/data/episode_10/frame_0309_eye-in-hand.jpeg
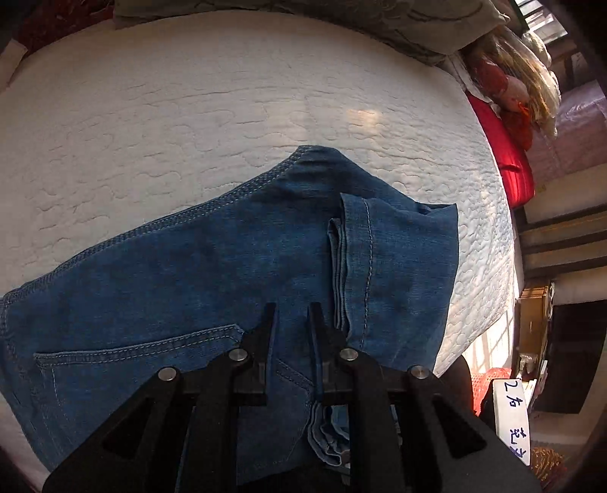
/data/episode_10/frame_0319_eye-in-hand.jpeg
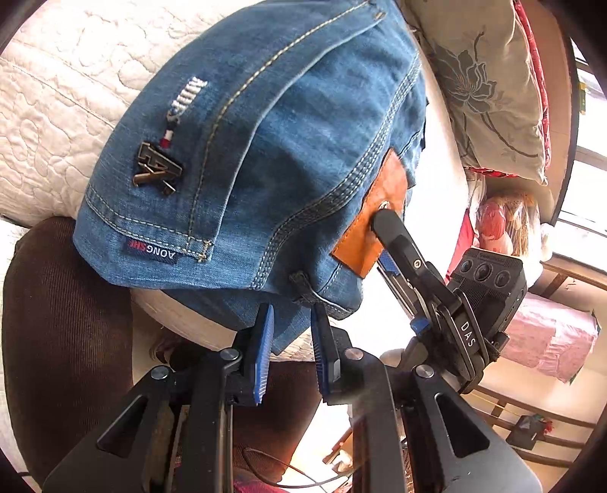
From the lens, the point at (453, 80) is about 0.30 m away.
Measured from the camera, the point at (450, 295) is 0.13 m away.
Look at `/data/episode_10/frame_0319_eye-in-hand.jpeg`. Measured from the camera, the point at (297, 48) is 0.08 m away.
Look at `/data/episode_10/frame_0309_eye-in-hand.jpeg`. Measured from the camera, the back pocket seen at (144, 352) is 0.10 m away.
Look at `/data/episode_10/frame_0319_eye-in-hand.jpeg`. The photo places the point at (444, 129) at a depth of 0.36 m.
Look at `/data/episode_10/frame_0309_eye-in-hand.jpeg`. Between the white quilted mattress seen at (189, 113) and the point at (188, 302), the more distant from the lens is the white quilted mattress seen at (189, 113).
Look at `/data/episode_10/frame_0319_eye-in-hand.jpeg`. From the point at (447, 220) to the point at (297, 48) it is 0.50 m.
